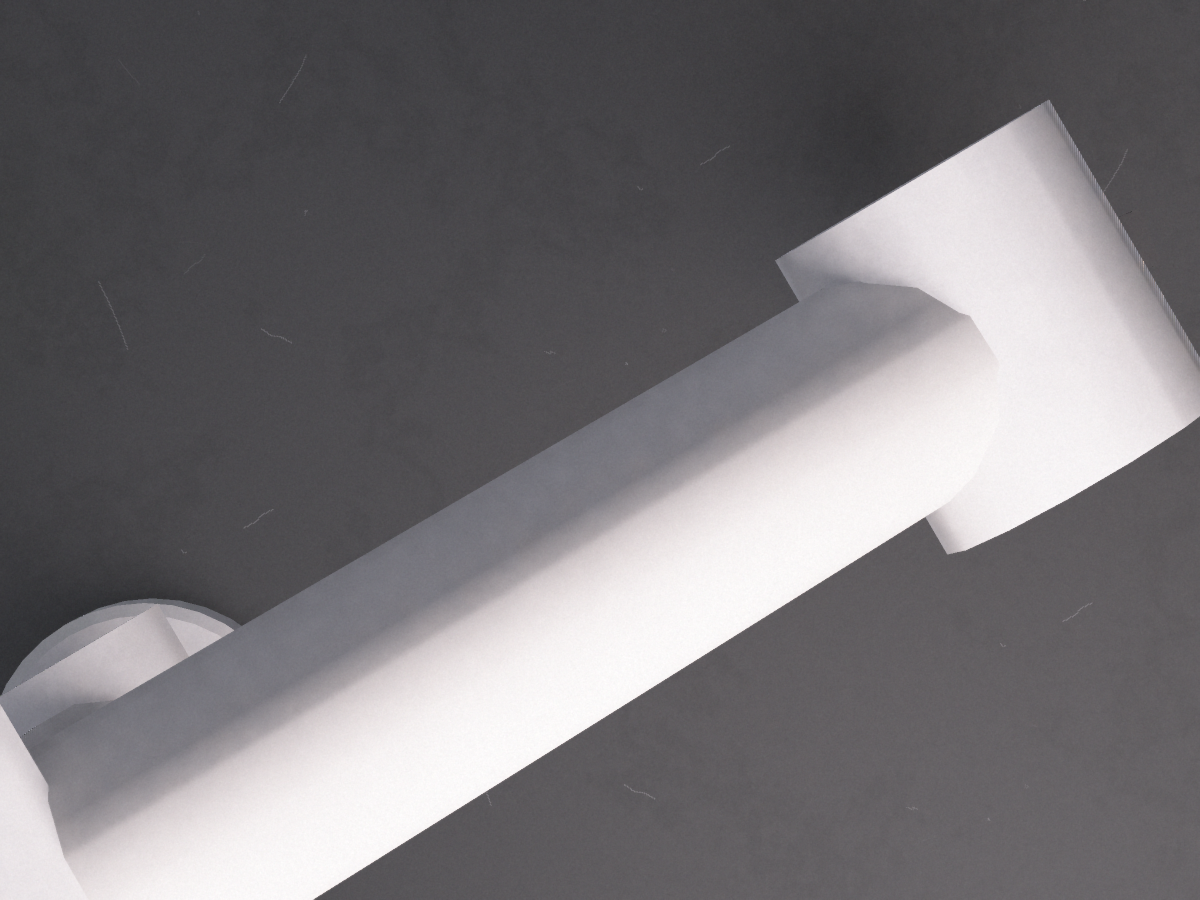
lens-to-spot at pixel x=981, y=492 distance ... 1.16 m
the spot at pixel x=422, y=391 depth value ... 1.57 m
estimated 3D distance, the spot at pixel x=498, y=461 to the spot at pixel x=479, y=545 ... 0.49 m
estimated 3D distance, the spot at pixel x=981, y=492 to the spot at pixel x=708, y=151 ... 0.43 m
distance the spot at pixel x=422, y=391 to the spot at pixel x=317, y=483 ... 0.05 m
